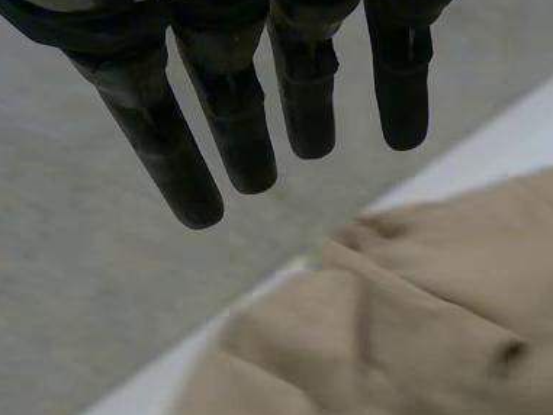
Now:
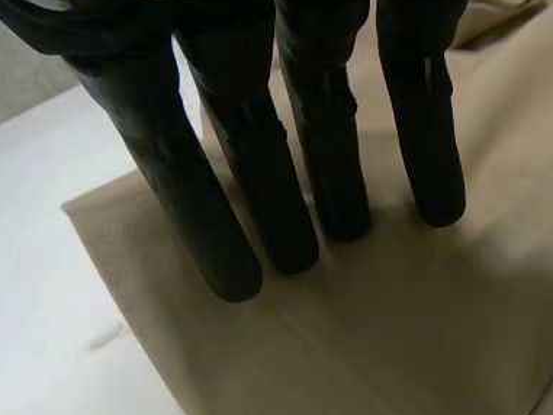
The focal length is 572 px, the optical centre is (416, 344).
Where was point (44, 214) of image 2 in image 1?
out of view
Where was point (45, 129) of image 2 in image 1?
out of view
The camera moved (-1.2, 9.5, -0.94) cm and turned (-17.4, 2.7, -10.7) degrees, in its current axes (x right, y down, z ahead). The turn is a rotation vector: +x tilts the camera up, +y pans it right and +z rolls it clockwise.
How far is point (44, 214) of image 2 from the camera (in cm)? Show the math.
Match in image 1: out of view, so can't triangulate
Depth by eye ≈ 38.3 cm
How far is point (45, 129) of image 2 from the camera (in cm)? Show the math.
Match in image 1: out of view, so can't triangulate
Depth by eye ≈ 55.7 cm
